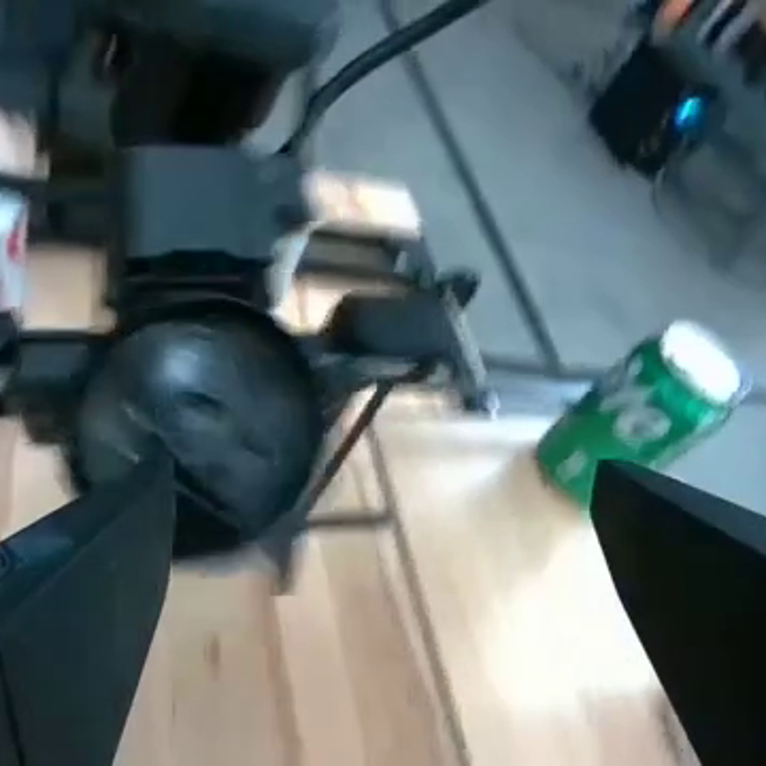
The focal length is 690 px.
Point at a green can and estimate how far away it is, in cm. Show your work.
Pixel: (662, 401)
Edges: (564, 491), (721, 345)
Apparent size = √((721 − 564)² + (491 − 345)²) = 214 px
Real size ≈ 12.6 cm
Distance from the camera = focal length × real size / apparent size = 690 × 12.6 / 214 = 40.6 cm
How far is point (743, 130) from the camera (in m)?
3.04
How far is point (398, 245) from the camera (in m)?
0.78
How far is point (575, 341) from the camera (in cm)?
227.7
